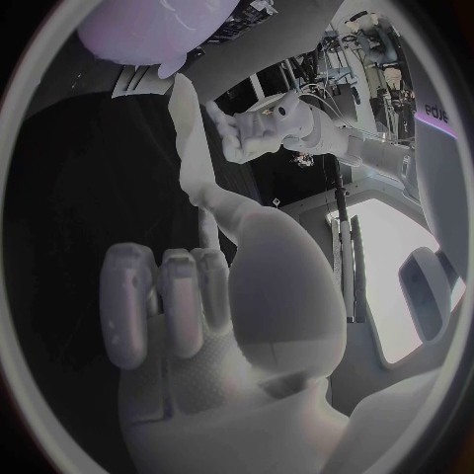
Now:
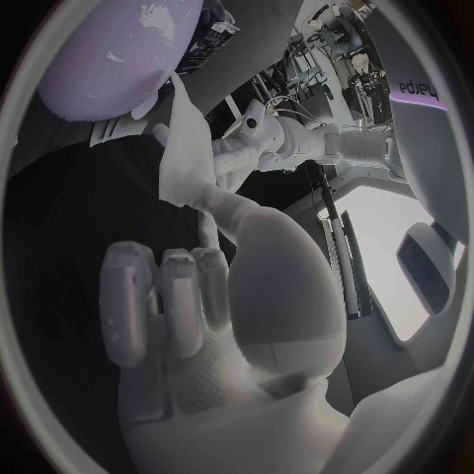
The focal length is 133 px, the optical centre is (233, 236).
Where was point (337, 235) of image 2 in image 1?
[343, 238]
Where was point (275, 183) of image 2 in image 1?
[289, 173]
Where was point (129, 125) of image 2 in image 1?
[154, 83]
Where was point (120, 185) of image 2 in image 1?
[135, 143]
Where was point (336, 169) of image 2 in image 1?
[352, 173]
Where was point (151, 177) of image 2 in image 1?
[167, 141]
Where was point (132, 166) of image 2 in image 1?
[149, 127]
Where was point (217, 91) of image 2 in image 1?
[245, 66]
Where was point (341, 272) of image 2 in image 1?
[342, 274]
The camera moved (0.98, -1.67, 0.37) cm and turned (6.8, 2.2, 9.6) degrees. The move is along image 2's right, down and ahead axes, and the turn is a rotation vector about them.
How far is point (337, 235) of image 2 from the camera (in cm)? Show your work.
Match in image 1: (343, 238)
Lens distortion: too large to triangulate
Depth by eye ≈ 47.5 cm
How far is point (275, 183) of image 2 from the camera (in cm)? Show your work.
Match in image 1: (289, 173)
Lens distortion: too large to triangulate
Depth by eye ≈ 271.5 cm
